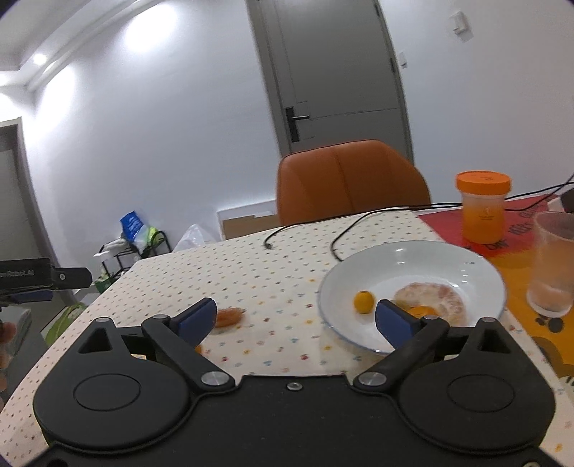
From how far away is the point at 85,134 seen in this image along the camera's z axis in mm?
1659

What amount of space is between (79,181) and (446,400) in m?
2.710

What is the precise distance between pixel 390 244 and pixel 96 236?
2554mm

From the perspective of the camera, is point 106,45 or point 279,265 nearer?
point 279,265

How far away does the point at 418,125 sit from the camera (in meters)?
1.465

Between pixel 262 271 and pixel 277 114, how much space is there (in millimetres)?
1453

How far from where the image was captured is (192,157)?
1.742 metres

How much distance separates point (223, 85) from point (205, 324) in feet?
6.062

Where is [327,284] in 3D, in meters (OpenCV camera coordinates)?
(0.038, 0.053, 0.310)

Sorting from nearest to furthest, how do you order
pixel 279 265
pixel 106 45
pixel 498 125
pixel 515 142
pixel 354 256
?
1. pixel 354 256
2. pixel 279 265
3. pixel 515 142
4. pixel 498 125
5. pixel 106 45

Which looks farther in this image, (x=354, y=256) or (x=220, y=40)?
(x=220, y=40)

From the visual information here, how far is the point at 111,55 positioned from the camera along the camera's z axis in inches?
55.71

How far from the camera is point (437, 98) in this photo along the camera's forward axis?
112.1 centimetres

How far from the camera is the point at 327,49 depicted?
1445mm

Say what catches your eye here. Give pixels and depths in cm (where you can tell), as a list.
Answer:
- plate (431,259): 32.8 cm
- small orange fruit (363,302): 28.7 cm
- jar (483,210): 35.4 cm
- cup (554,262)
- peeled pale fruit (436,300)

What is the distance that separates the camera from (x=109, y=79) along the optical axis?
1.496m

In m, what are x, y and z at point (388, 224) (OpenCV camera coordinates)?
(0.191, -0.028, 0.525)

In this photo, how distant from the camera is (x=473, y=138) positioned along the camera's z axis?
92.2 centimetres
